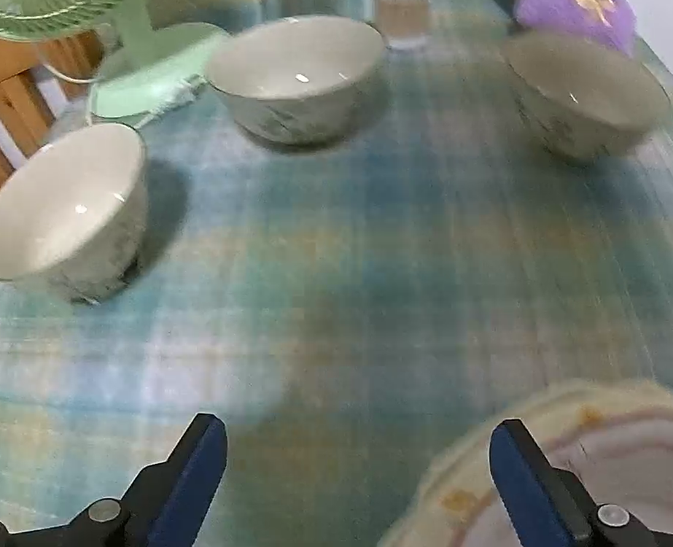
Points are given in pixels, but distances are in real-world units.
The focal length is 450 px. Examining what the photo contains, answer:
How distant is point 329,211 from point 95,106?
300 mm

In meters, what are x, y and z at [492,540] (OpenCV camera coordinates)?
(0.054, 0.093, 0.130)

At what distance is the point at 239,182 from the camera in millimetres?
312

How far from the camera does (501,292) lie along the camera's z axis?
24.2cm

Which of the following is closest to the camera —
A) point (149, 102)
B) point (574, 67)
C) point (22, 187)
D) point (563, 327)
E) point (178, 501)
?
point (178, 501)

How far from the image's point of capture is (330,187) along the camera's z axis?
0.300 metres

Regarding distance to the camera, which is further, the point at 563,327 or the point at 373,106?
the point at 373,106

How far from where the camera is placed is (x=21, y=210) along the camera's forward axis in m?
0.246

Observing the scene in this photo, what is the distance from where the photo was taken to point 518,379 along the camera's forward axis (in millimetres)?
212

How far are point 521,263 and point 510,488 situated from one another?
0.185m

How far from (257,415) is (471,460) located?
11.0 centimetres

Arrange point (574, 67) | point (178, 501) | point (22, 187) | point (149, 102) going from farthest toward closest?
point (149, 102) > point (574, 67) > point (22, 187) > point (178, 501)

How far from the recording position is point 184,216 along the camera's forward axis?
11.77 inches

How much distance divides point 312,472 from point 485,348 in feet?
0.358

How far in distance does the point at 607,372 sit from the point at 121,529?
0.234 m

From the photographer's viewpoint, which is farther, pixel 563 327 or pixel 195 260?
pixel 195 260

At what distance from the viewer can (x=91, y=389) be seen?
0.231 meters

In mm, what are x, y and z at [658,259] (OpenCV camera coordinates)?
(214, -13, 244)

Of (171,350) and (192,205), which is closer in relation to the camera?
(171,350)

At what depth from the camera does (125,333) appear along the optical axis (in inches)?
9.85

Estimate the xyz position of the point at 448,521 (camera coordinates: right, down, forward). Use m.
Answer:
(0.040, 0.089, 0.141)

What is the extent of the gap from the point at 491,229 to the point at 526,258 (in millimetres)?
30

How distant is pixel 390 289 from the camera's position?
0.821 feet
